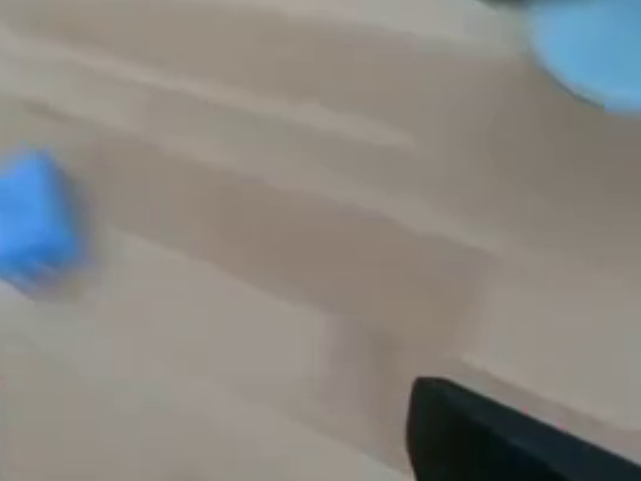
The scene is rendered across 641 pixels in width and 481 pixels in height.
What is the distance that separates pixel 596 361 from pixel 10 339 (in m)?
0.259

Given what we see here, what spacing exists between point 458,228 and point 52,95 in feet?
0.813

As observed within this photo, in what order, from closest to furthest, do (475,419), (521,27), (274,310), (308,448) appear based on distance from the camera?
(475,419) < (308,448) < (274,310) < (521,27)

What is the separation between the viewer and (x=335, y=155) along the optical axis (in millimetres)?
377

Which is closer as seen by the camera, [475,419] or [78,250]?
[475,419]

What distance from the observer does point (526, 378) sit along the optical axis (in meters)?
0.311

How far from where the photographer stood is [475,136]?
363 mm

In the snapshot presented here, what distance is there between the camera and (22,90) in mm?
455

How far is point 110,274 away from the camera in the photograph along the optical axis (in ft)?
1.238

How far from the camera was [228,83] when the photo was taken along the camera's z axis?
41.5 centimetres

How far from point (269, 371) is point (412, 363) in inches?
2.28

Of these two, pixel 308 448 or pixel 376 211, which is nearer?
pixel 308 448

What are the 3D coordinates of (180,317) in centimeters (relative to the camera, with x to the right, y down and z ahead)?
(-6.4, 3.6, 35.7)

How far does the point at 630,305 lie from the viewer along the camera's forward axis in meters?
0.315

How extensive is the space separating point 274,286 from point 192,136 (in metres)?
0.101

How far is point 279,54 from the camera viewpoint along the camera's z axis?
0.414m

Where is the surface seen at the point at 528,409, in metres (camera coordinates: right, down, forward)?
(0.073, 0.062, 0.305)

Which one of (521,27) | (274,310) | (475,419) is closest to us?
(475,419)

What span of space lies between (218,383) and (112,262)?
0.089 m

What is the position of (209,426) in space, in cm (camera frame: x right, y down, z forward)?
(-4.7, 7.9, 32.9)

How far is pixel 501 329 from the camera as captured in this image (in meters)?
0.321

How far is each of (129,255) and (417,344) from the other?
0.477ft

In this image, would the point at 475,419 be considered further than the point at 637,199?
No
